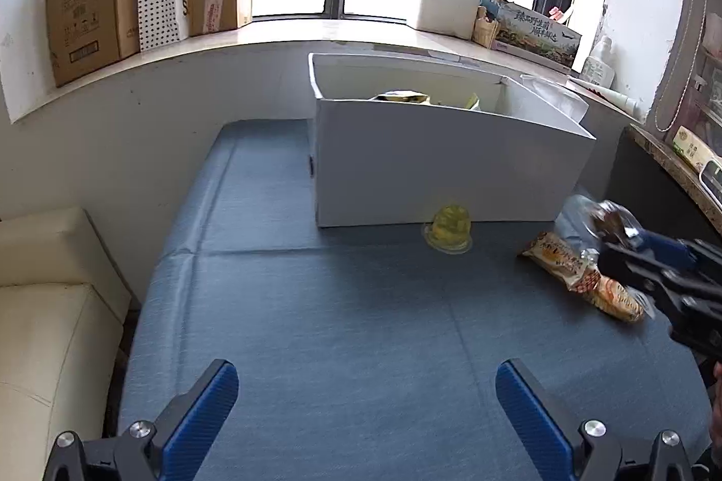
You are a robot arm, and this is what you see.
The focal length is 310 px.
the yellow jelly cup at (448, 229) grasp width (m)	0.045
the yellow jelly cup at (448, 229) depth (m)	0.274
